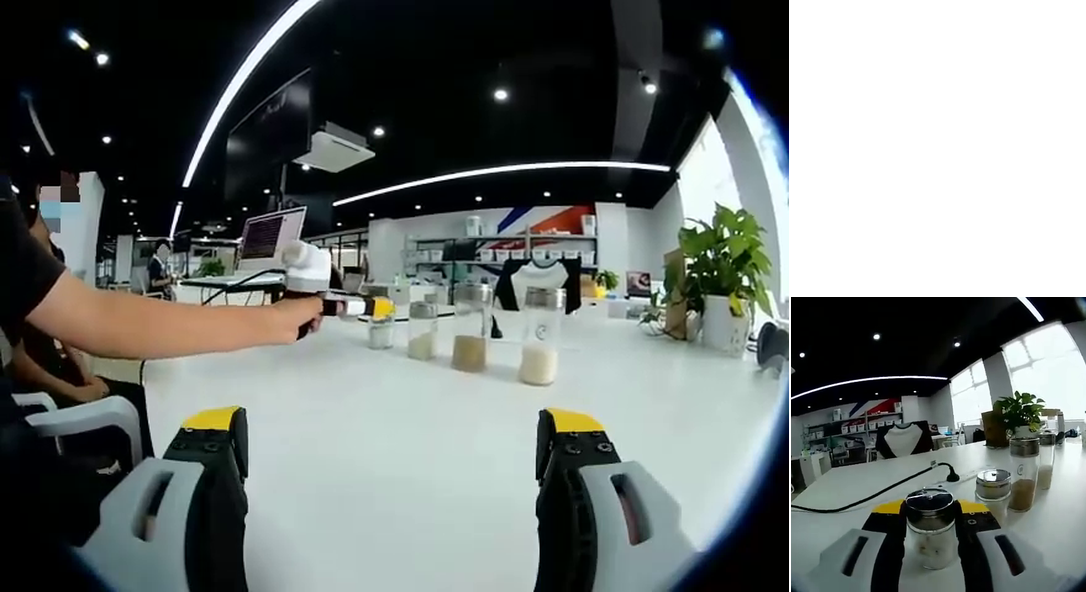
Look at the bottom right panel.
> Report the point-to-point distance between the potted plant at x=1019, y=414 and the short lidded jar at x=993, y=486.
77.4 centimetres
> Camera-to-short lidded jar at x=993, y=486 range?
12.8 centimetres
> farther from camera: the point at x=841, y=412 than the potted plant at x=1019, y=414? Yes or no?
yes
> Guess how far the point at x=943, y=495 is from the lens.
11.6 centimetres
